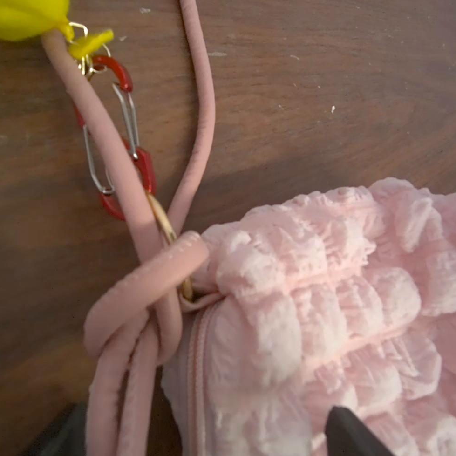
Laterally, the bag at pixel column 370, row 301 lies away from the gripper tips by 58 millimeters right.
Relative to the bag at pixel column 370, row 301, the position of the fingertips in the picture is lower.
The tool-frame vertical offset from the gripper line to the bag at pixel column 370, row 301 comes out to 14 millimeters up.
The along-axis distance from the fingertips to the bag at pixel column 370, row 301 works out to 26 millimeters.
